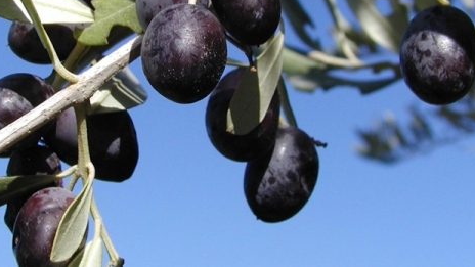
By my estimate, the olive stem at (82, 138) is 28 cm from the camera.
The straight-line distance between the olive leaf at (10, 3) and the ripe olive fruit at (439, 54) is 10 cm.
Looking through the camera, the ripe olive fruit at (439, 54) is about 29 cm away.
From where the picture was taken, the olive leaf at (10, 3) is about 29 cm away.
The actual distance between the olive stem at (82, 138) and the point at (0, 186) is close to 2 cm.
Given the point at (93, 12) and the point at (200, 56), the farther one from the lens is the point at (93, 12).
By my estimate, the point at (0, 186) is 29 cm from the camera.
